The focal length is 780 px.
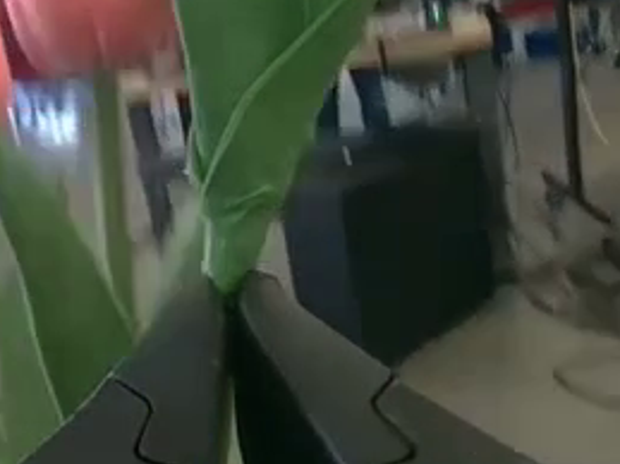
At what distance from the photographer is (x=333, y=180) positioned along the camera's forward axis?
2.06 metres

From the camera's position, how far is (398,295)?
2.21m

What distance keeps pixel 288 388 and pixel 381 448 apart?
0.047 ft

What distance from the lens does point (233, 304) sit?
0.10 meters

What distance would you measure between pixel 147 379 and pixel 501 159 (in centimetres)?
245.7

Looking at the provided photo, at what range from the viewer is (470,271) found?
7.947 feet

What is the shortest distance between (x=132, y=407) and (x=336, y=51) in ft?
0.20

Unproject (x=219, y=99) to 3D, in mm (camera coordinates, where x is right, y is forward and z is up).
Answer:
(-13, 106, 18)

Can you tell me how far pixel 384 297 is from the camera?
7.129ft

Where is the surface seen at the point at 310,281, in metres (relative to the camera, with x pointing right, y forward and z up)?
(-0.010, 2.193, -0.133)

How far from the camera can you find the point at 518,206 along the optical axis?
3187 mm

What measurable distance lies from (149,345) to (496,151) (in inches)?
95.88

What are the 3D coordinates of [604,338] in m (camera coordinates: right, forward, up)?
(0.768, 2.271, -0.281)

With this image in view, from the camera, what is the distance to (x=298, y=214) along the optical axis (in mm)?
2119

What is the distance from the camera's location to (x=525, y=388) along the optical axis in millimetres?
2092

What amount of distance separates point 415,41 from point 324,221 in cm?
68.5

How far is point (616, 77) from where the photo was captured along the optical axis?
4665mm
